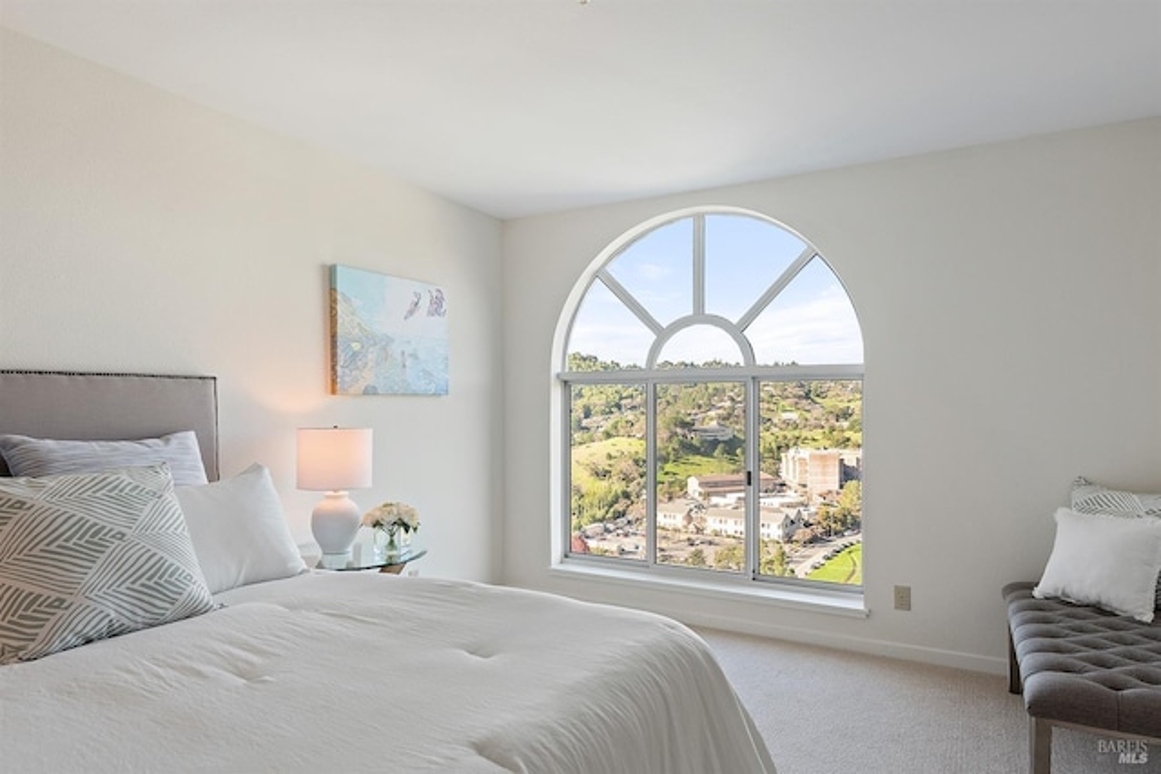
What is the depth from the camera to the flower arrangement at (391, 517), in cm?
314.1
